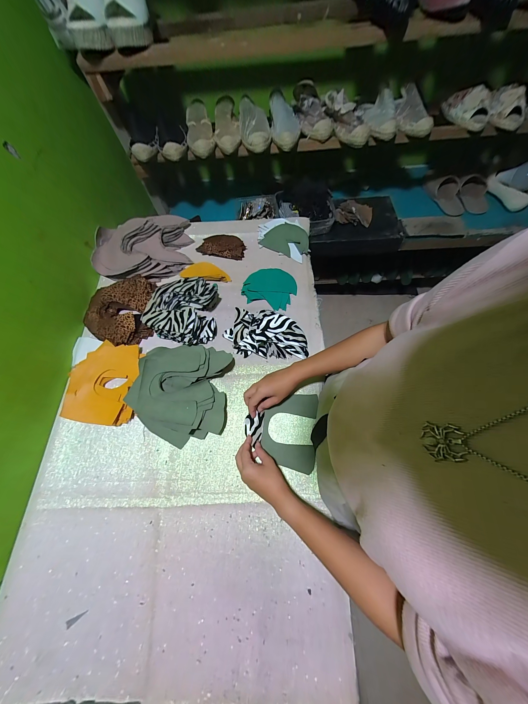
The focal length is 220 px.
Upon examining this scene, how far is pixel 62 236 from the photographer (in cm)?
54.4

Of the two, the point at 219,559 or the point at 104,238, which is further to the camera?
the point at 104,238

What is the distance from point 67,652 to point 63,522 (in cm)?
18.8

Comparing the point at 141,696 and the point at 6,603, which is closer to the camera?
the point at 141,696

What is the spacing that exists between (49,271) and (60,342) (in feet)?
0.537

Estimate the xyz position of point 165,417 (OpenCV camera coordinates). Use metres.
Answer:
(-0.204, 0.136, 0.464)

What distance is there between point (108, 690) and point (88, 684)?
0.036 meters

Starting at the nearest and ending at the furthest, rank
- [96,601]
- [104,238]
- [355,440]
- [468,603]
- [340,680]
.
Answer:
[468,603], [355,440], [340,680], [96,601], [104,238]

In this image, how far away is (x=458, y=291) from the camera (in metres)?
0.213

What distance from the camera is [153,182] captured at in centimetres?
79.9

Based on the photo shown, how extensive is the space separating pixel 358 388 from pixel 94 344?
622 millimetres

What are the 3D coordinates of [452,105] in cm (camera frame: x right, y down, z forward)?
(56.1, -73.3, 66.9)

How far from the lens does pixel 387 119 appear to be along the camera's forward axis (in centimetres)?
64.6

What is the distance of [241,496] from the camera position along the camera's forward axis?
1.453ft

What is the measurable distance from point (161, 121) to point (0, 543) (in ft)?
3.597

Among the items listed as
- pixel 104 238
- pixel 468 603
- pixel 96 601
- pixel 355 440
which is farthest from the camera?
pixel 104 238

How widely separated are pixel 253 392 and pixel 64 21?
86.1 centimetres

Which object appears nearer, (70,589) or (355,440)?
(355,440)

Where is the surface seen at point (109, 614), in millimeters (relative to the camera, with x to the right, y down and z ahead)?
(-264, 447, 383)

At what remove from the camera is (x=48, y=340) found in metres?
0.516

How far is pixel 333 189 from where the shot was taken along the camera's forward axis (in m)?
0.956

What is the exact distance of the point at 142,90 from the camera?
622 mm

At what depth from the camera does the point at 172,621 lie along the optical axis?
37.8cm
